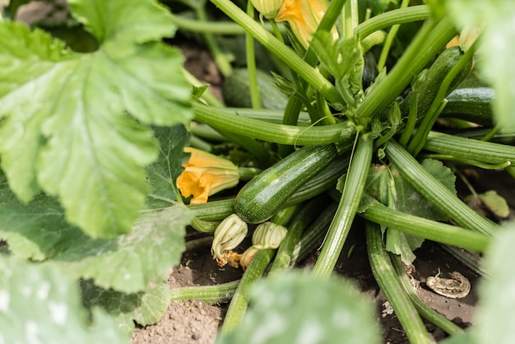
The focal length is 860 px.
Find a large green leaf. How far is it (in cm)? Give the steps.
Pixel: (129, 304)
Endpoints: (84, 299), (167, 307)
Size in pixels = √((167 - 84)² + (307 - 299)²) = 83 px
Actual size ≈ 9.9 cm
Distance from the camera = focal length × actual size / size in pixels = 860 × 9.9 / 83 = 102.6 cm
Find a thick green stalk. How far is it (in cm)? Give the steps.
Pixel: (273, 129)
Endpoints: (194, 118), (350, 141)
Size in pixels = √((350 - 194)² + (141 - 118)²) = 158 px
Actual size ≈ 19.5 cm
Distance from the camera = focal length × actual size / size in pixels = 860 × 19.5 / 158 = 106.1 cm
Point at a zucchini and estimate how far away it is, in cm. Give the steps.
Pixel: (280, 182)
Endpoints: (238, 215), (333, 145)
Size in pixels = √((333 - 238)² + (215 - 145)²) = 118 px
Actual size ≈ 15.0 cm
Distance from the camera = focal length × actual size / size in pixels = 860 × 15.0 / 118 = 109.3 cm
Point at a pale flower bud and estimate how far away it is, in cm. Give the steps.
Pixel: (228, 238)
Endpoints: (216, 262), (238, 217)
Size in pixels = √((238 - 216)² + (262 - 217)²) = 50 px
Actual size ≈ 6.3 cm
Distance from the camera = focal length × actual size / size in pixels = 860 × 6.3 / 50 = 108.4 cm
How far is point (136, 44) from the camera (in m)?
0.902
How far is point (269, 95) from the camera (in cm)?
135.6
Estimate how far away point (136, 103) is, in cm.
87.5
